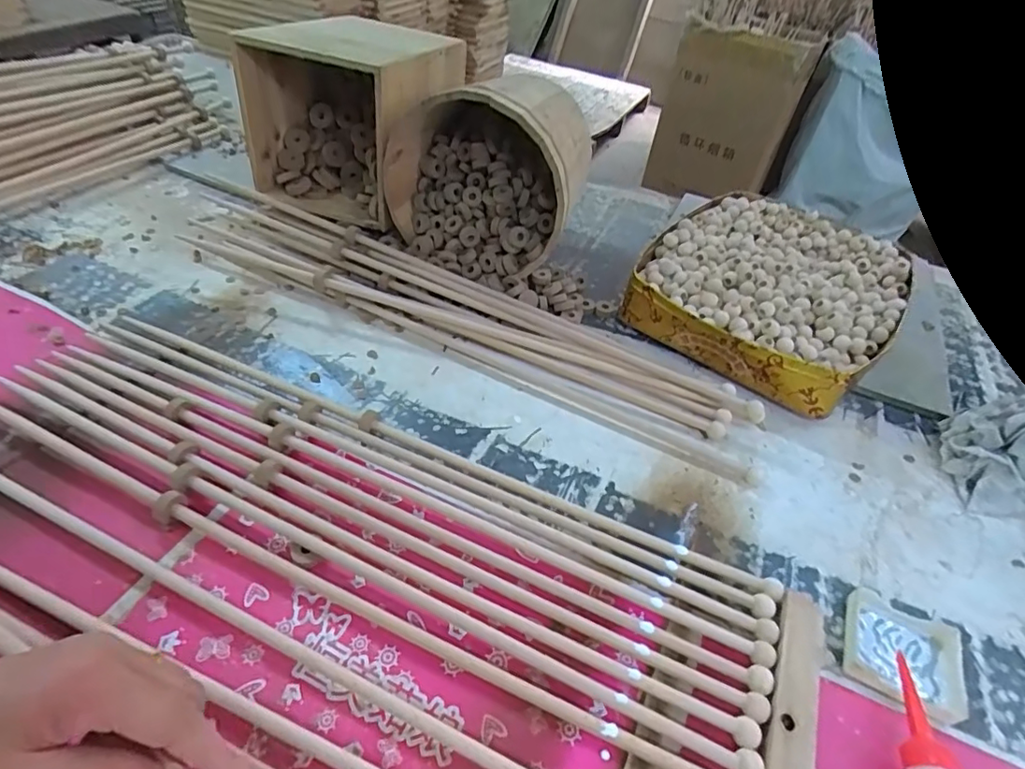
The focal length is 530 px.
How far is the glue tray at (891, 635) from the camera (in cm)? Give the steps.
Endpoints: (855, 589), (965, 719)
Actual size ≈ 13.2 cm
Apparent size = √((965 − 855)² + (719 − 589)²) = 170 px
Depth = focal length × actual size / apparent size = 530 × 13.2 / 170 = 41.2 cm
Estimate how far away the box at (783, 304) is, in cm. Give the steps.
Endpoints: (657, 236), (887, 350)
Actual size ≈ 34.2 cm
Apparent size = √((887 − 657)² + (350 − 236)²) = 257 px
Depth = focal length × actual size / apparent size = 530 × 34.2 / 257 = 70.5 cm
